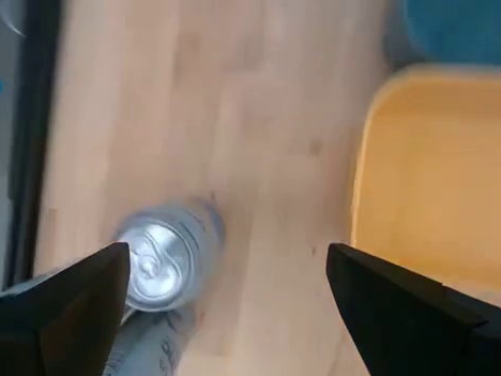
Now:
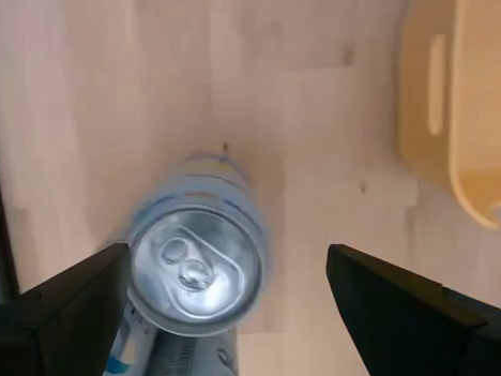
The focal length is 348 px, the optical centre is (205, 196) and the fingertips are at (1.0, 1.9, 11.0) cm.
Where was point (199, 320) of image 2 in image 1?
[145, 300]
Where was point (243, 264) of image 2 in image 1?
[181, 267]
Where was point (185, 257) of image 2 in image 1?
[145, 253]
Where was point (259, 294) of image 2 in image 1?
[188, 292]
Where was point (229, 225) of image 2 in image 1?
[178, 239]
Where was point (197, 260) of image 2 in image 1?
[153, 257]
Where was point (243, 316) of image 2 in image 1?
[173, 305]
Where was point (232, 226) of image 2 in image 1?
[179, 240]
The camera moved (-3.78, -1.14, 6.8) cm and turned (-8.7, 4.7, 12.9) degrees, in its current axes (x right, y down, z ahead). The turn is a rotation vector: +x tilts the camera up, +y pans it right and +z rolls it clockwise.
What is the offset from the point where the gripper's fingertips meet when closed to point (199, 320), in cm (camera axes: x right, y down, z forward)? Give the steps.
Same point in image 1: (145, 300)
Lens distortion: small
With the camera's turn undone = (145, 300) rotated by (8.7, -4.7, -12.9) degrees = (137, 260)
Shift in x = 137 − 199 = -62 px
Pixels from centre = 137 − 205 = -68 px
Depth = (focal length × move right − pixels from centre × move ahead) ÷ shift = (348 × (-3.78) − (-68) × 6.8) ÷ (-62) = (-1315.44 − (-462.4)) ÷ (-62) = -853.04 ÷ (-62) = 13.8 cm
Right of the camera = (x − centre x) × depth ÷ focal length = (199 − 205) × 13.8 ÷ 348 = -0.2 cm
Down from the camera = (y − centre y) × depth ÷ focal length = (320 − 196) × 13.8 ÷ 348 = 4.9 cm
Offset = (right, down, depth) − fingertips = (-0.2, 4.9, 13.8) − (1.0, 1.9, 11.0) = (-1.2, 3.0, 2.8) cm
Would the fingertips close on that exact spot? no
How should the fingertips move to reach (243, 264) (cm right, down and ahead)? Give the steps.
Same point in image 1: (181, 267)
Lens distortion: small
With the camera's turn undone = (181, 267) rotated by (8.7, -4.7, -12.9) degrees = (163, 221)
Shift in x = 163 − 243 = -80 px
Pixels from centre = 163 − 205 = -42 px
Depth = (focal length × move right − pixels from centre × move ahead) ÷ shift = (348 × (-3.78) − (-42) × 6.8) ÷ (-80) = (-1315.44 − (-285.6)) ÷ (-80) = -1029.84 ÷ (-80) = 12.9 cm
Right of the camera = (x − centre x) × depth ÷ focal length = (243 − 205) × 12.9 ÷ 348 = 1.4 cm
Down from the camera = (y − centre y) × depth ÷ focal length = (264 − 196) × 12.9 ÷ 348 = 2.5 cm
Offset = (right, down, depth) − fingertips = (1.4, 2.5, 12.9) − (1.0, 1.9, 11.0) = (0.4, 0.6, 1.9) cm
Would the fingertips close on that exact spot? no
